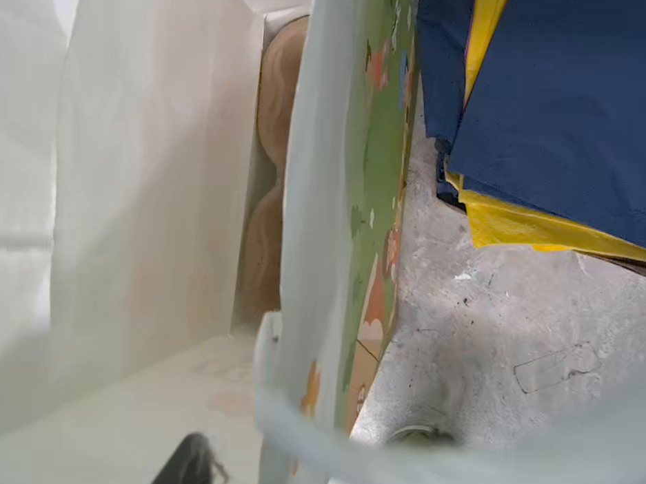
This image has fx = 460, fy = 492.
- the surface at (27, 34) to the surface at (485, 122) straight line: 24cm.
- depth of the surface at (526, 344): 34cm.
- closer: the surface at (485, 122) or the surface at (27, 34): The surface at (27, 34).
